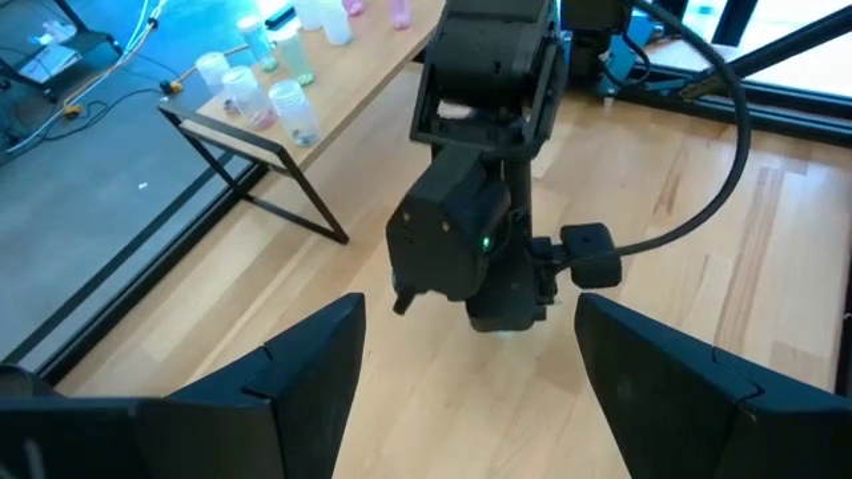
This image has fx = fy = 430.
Along the camera's viewing axis, the small translucent bottle at pixel column 290, row 104 is forty-two centimetres out.
Measured sideways from the fingers, the position of the small translucent bottle at pixel column 290, row 104 is fifteen centimetres to the left.
